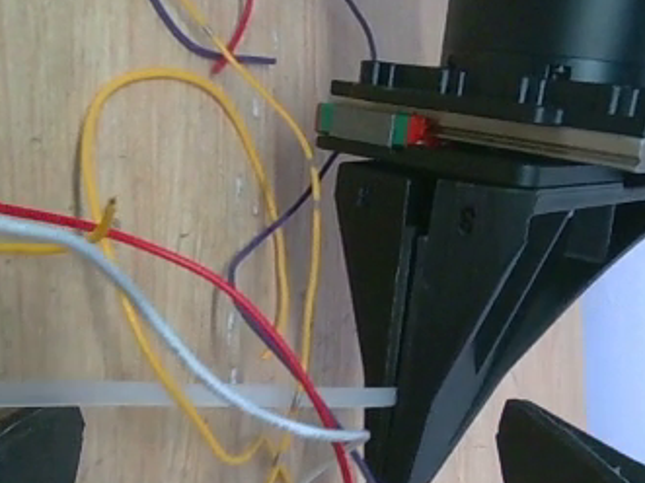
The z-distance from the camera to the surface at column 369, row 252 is 187 mm.
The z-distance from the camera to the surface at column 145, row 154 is 184 mm.
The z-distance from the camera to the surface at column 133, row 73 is 184 mm.
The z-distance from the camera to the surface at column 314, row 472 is 228 mm.
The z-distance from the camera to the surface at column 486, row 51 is 187 mm.
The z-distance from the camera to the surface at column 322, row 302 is 245 mm.
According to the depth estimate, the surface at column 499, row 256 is 163 mm from the camera.
